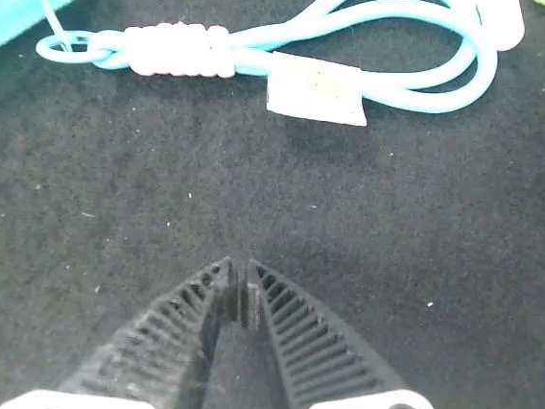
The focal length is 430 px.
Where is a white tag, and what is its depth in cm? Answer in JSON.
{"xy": [313, 88], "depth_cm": 15.6}
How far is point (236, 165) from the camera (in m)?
0.162
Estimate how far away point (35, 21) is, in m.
0.163
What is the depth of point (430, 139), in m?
0.163
